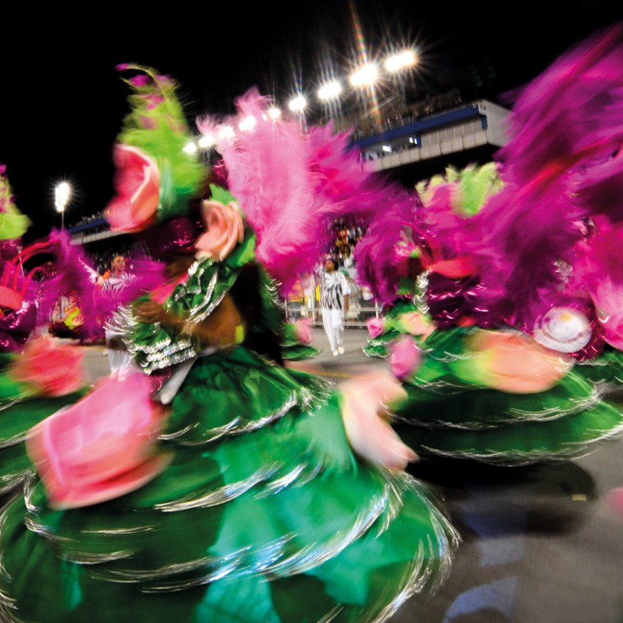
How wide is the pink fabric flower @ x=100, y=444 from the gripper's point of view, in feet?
Roughly 1.7 feet.
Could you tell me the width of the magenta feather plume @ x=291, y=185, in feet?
Roughly 1.8 feet.
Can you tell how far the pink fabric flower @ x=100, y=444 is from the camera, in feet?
Roughly 9.4 feet.
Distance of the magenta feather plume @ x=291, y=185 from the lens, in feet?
Roughly 10.8 feet.
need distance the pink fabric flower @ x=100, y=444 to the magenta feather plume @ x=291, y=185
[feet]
Roughly 4.3 feet.
